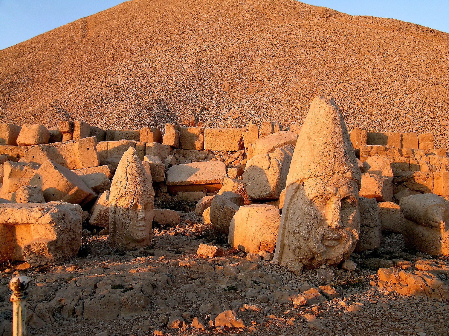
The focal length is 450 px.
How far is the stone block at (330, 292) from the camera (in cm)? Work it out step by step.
Opposite edges: (318, 286), (339, 297)
True size ~ 30.1 cm
Size in the image = sqrt((339 - 318)**2 + (297 - 286)**2) = 24 px
Depth = focal length * true size / size in the image = 450 * 30.1 / 24 = 564.4 cm
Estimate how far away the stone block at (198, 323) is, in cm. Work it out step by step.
Opposite edges: (191, 324), (204, 326)
True size ~ 14.1 cm
Size in the image = sqrt((204 - 191)**2 + (326 - 324)**2) = 13 px
Depth = focal length * true size / size in the image = 450 * 14.1 / 13 = 488.1 cm
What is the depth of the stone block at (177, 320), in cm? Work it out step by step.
Opposite edges: (167, 323), (185, 323)
True size ~ 18.8 cm
Size in the image = 185 - 167 = 18 px
Depth = focal length * true size / size in the image = 450 * 18.8 / 18 = 470.0 cm
